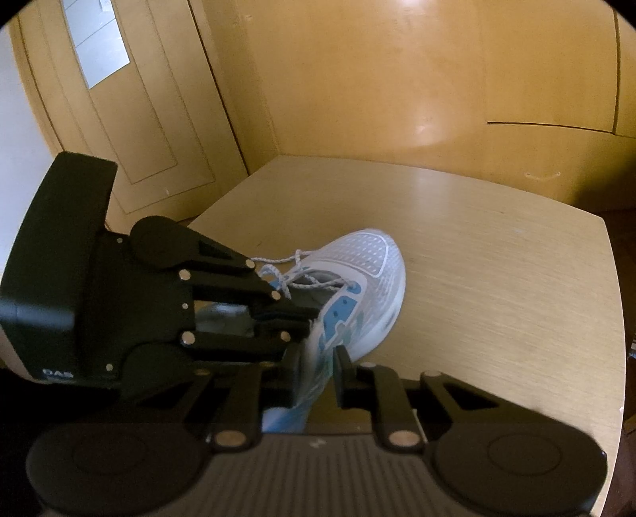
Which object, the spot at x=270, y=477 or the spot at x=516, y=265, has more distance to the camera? The spot at x=516, y=265, I'd say.
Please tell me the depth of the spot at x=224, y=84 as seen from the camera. 0.780 meters.
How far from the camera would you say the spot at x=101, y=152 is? 0.870 meters.
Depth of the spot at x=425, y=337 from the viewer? 0.243 meters.
